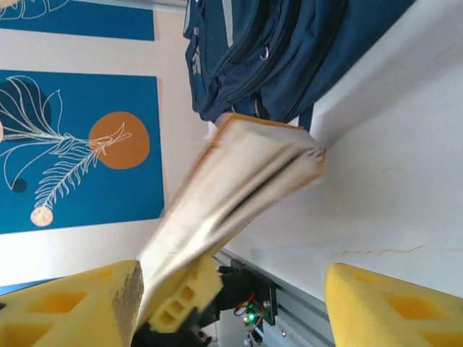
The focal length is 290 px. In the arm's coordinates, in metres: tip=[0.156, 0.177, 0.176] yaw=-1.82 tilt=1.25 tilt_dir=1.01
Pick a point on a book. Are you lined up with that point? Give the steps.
Book: at (239, 181)
Going straight down, the gripper lands: right of the picture
Offset right in the picture ≈ -0.032 m
Offset up in the picture ≈ 0.025 m
Picture right, in the arm's axes = (cos(yaw), sin(yaw)) = (cos(-1.82), sin(-1.82)) = (-0.247, -0.969)
Picture up, in the arm's axes = (-sin(yaw), cos(yaw)) = (0.969, -0.247)
Move = offset right · picture right + offset up · picture up = -0.032 · (-0.247, -0.969) + 0.025 · (0.969, -0.247) = (0.032, 0.025) m
New position = tip + move = (0.156, 0.177) + (0.032, 0.025) = (0.188, 0.202) m
Length of the move = √(0.032² + 0.025²) = 0.041 m
Lined up (within 0.02 m)? 0.041 ≥ 0.02, so no
